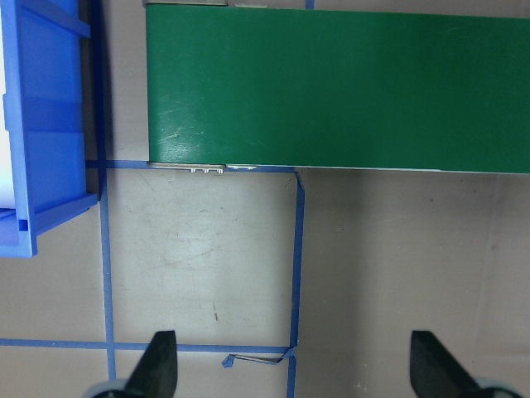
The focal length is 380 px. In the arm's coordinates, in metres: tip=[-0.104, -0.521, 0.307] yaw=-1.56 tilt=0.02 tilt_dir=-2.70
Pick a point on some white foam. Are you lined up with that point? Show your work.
White foam: at (4, 201)
Where the gripper would land: (276, 213)
Error right in the image: about -0.312 m
Error up in the image: about 0.027 m
Image right, in the arm's axes = (cos(yaw), sin(yaw)) = (cos(-1.56), sin(-1.56)) = (0.011, -1.000)
Image up, in the arm's axes = (-sin(yaw), cos(yaw)) = (1.000, 0.011)
Move = error right * image right + error up * image up = -0.312 * (0.011, -1.000) + 0.027 * (1.000, 0.011) = (0.024, 0.312) m
Target = tip + move = (-0.104, -0.521) + (0.024, 0.312) = (-0.080, -0.209) m
Length of the move = sqrt(0.024^2 + 0.312^2) = 0.313 m
Lined up (within 0.02 m)? 0.313 >= 0.02, so no
